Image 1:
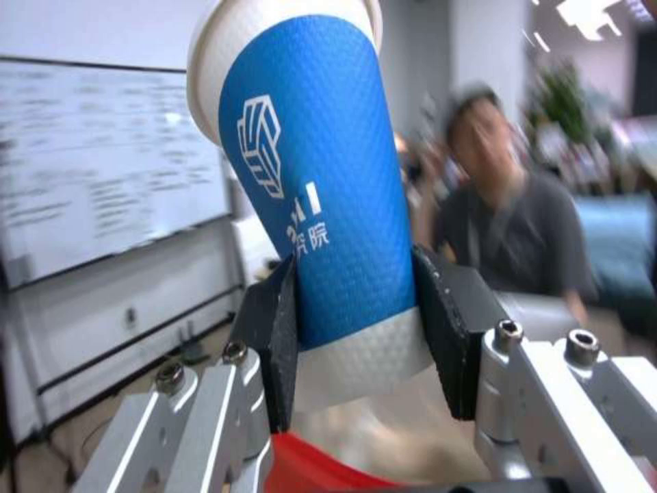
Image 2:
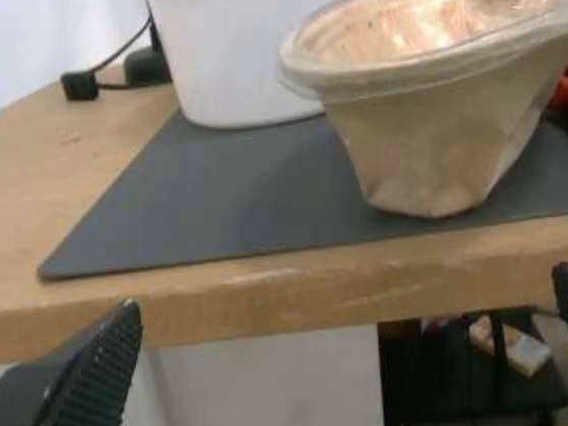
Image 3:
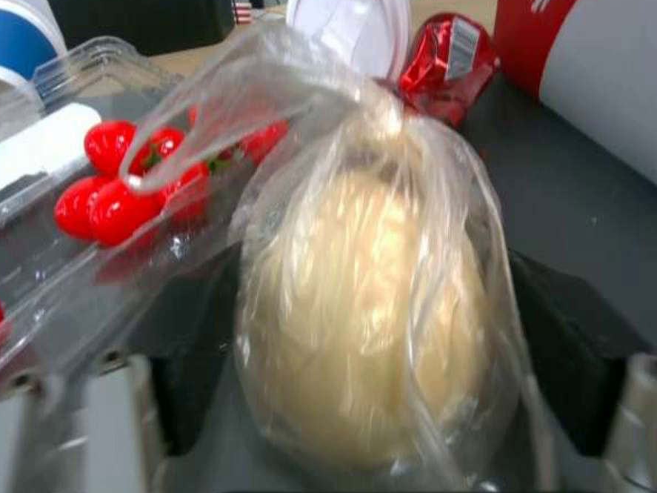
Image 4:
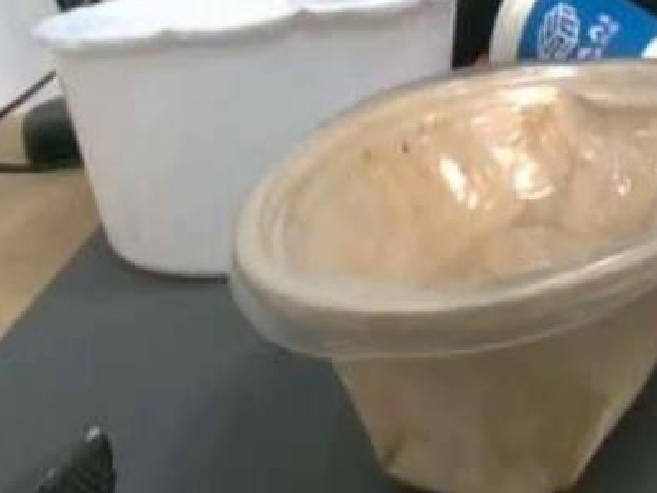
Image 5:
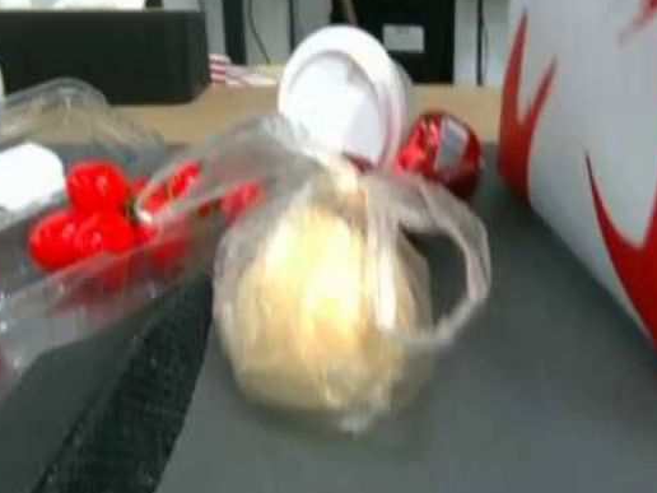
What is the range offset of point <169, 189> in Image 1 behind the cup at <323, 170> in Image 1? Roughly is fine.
2.3 m
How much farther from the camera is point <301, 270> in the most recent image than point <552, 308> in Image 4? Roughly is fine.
0.1 m
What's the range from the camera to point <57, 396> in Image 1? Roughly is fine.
2.1 m
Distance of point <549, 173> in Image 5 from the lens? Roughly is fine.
0.3 m
